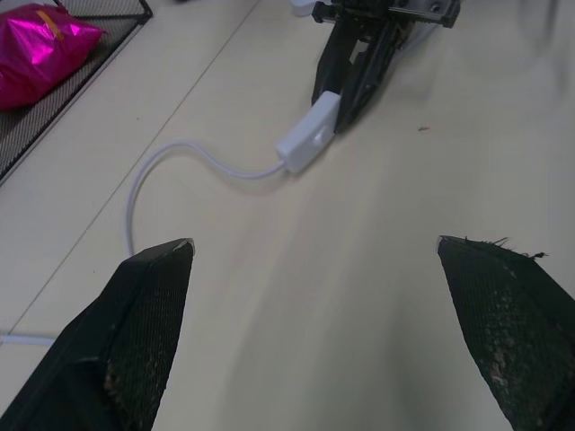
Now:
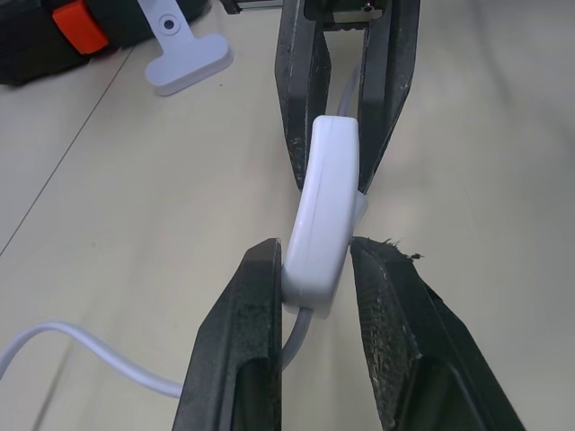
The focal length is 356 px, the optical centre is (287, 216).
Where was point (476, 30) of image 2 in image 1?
out of view
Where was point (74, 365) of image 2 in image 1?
[214, 197]
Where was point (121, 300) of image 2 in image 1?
[251, 161]
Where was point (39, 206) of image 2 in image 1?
[191, 93]
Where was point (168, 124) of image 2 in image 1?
[299, 40]
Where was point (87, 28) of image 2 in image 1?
out of view
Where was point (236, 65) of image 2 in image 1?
out of view
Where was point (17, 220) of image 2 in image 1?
[175, 101]
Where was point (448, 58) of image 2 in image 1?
out of view
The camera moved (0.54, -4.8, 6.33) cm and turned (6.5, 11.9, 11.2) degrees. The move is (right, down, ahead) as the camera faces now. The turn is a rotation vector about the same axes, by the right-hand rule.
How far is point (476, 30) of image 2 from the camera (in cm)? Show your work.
Same point in image 1: out of view, so can't triangulate
Depth by eye ≈ 24.2 cm
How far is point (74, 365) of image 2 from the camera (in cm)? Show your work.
Same point in image 1: (214, 197)
Lens distortion: small
Without the rotation = (214, 197) rotated by (-6.5, -11.9, -11.2) degrees = (134, 261)
Parallax in y = 261 - 365 = -104 px
Pixels from centre = 261 - 216 = 45 px
Depth = (focal length * move down - pixels from centre * move ahead) / parallax = (356 * (-4.8) - 45 * 6.33) / (-104) = (-1708.8 - 284.85) / (-104) = -1993.65 / (-104) = 19.2 cm
